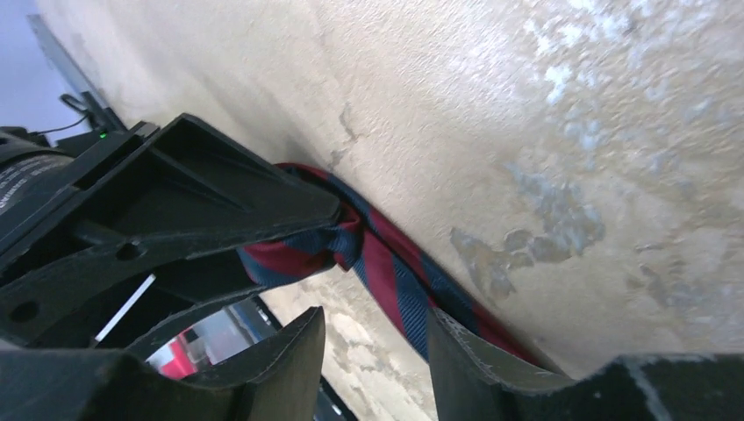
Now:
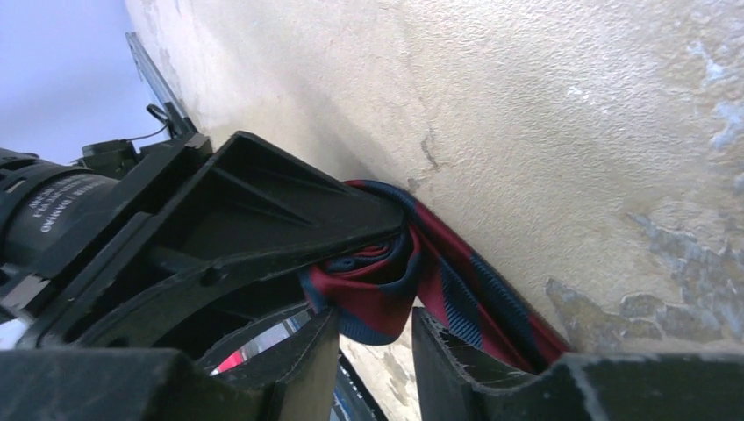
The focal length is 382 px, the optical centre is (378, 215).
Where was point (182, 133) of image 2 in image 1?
[104, 125]
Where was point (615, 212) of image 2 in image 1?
[492, 164]
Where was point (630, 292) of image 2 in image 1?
[509, 230]
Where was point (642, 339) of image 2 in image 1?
[521, 268]
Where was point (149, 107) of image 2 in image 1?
[63, 97]
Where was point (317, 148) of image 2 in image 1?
[247, 129]
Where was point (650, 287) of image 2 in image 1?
[522, 223]
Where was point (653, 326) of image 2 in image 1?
[527, 256]
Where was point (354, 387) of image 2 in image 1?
hidden
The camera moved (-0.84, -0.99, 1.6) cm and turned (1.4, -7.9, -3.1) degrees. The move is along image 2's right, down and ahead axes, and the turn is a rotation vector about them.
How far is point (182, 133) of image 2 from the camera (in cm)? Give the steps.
Match in image 1: (104, 125)
Lens distortion: small
Corrected for the turn = (104, 125) rotated by (-1.4, 7.9, 3.1) degrees = (183, 130)
Shift in y = 130 − 133 = -3 px, too small to triangulate
Depth ≈ 54.7 cm
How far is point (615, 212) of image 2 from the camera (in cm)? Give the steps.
Match in image 1: (492, 164)
Lens distortion: small
Corrected for the turn = (492, 164) rotated by (-1.4, 7.9, 3.1) degrees = (554, 179)
Shift in x = 554 − 615 = -61 px
Pixels from centre = 554 − 378 = 176 px
Depth = (focal length × move right − pixels from centre × move ahead) ÷ shift = (382 × (-0.84) − 176 × 1.6) ÷ (-61) = (-320.88 − 281.6) ÷ (-61) = -602.48 ÷ (-61) = 9.9 cm
